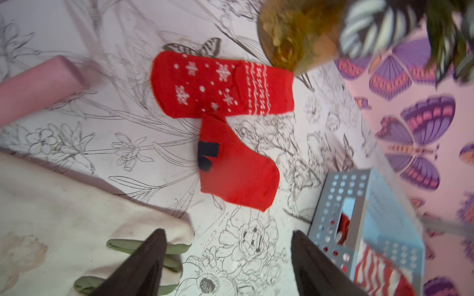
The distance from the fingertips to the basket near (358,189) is 29.3 centimeters.
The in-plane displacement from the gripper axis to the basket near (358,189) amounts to 22.3 centimeters right and 10.5 centimeters down.
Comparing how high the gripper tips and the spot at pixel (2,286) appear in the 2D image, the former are higher.
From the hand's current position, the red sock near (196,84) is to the left.
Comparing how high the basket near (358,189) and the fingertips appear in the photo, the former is higher.
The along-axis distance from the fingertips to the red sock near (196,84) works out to 17.1 centimeters.
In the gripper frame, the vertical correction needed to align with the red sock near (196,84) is 5.5 centimeters up.
